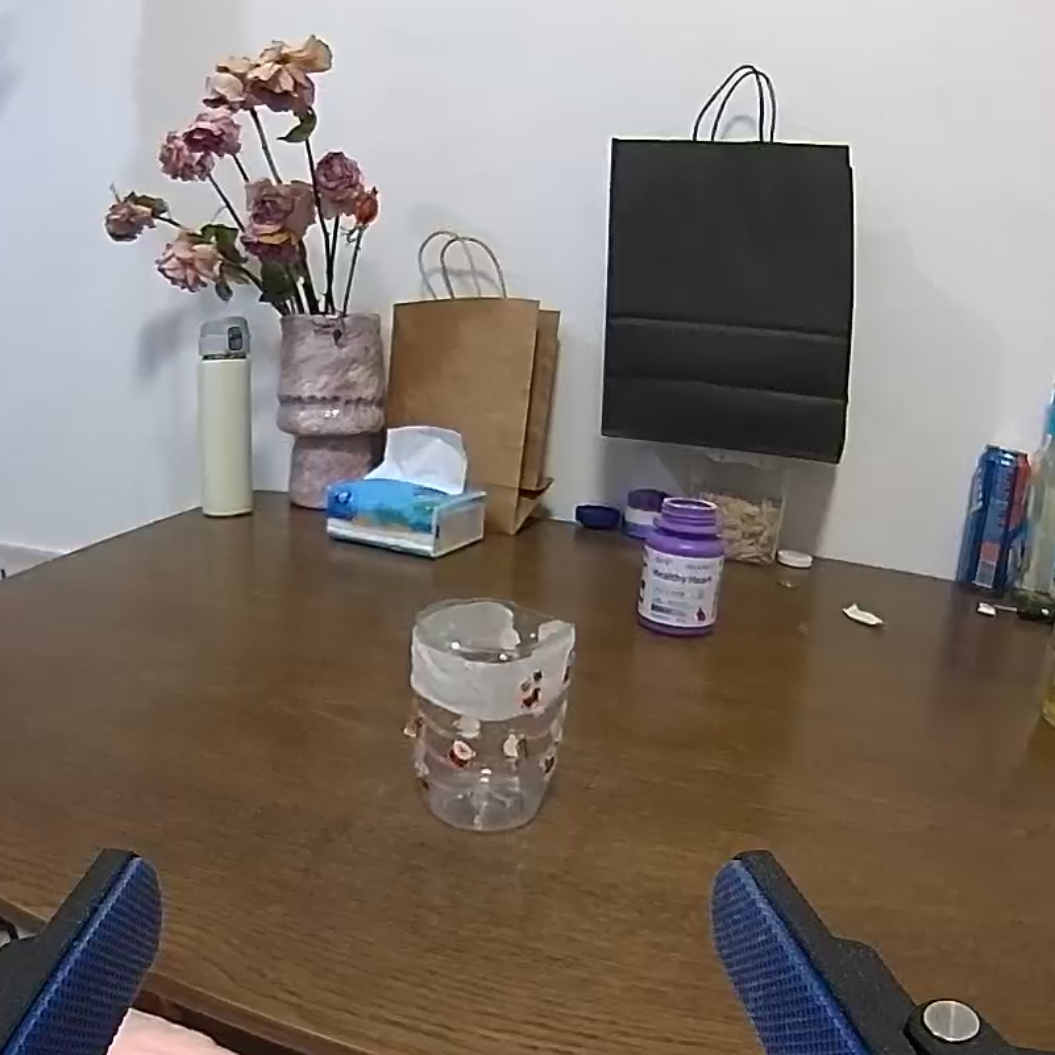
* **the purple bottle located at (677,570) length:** 10.4 cm.
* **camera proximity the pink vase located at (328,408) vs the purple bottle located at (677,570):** The purple bottle.
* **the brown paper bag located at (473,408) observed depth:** 87.3 cm.
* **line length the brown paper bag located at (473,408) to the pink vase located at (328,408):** 17.0 cm.
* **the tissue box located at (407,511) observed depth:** 76.4 cm.
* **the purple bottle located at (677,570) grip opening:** 6.1 cm.
